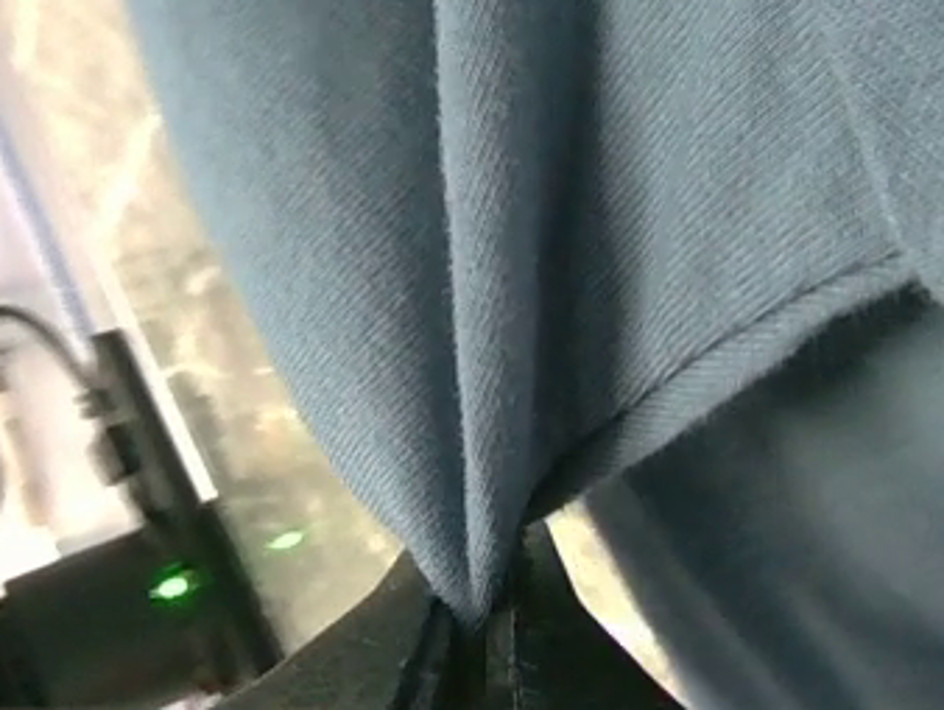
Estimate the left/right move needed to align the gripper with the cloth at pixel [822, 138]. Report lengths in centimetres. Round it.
right 3 cm
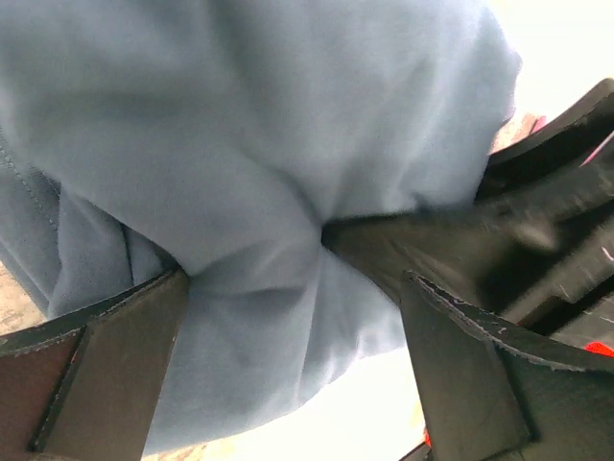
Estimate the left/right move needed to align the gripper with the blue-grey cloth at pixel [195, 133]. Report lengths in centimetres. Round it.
left 3 cm
